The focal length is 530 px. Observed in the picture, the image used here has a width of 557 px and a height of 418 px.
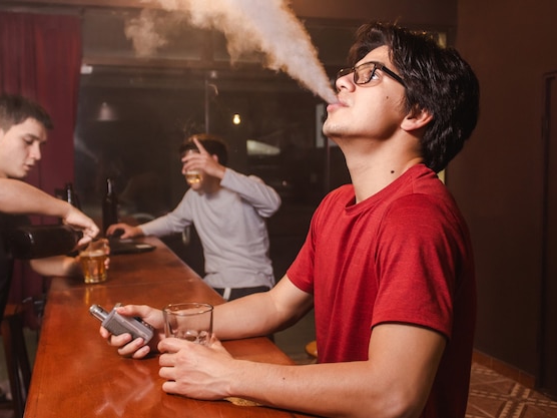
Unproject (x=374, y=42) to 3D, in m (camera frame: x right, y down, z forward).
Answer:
(0.29, -0.51, 1.62)

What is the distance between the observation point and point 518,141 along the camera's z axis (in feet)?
13.0

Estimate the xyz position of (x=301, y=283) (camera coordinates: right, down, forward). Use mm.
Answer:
(69, 229, 1630)

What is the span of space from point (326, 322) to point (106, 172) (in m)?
3.73

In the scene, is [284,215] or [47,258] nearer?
[47,258]

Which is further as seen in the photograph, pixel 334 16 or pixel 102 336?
pixel 334 16

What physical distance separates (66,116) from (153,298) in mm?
2775

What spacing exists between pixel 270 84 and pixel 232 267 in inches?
80.9

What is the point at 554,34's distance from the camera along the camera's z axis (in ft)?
11.9

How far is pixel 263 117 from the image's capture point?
5.07 meters

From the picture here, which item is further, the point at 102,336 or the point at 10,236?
the point at 10,236

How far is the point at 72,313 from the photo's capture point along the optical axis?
180 centimetres

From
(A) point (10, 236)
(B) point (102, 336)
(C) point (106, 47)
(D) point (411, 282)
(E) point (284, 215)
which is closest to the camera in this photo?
(D) point (411, 282)

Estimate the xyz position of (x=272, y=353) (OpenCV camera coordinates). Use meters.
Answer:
(-0.01, 0.38, 1.40)

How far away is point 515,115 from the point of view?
3987 mm

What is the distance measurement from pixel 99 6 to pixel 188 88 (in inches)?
40.1

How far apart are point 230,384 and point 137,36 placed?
13.0 feet

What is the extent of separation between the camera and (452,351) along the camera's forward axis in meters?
1.26

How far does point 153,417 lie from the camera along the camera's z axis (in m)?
1.03

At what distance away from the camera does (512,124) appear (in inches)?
158

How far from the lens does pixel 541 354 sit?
3.75m

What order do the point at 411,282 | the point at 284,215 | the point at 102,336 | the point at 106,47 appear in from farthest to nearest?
the point at 284,215, the point at 106,47, the point at 102,336, the point at 411,282

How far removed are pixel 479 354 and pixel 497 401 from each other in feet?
2.67
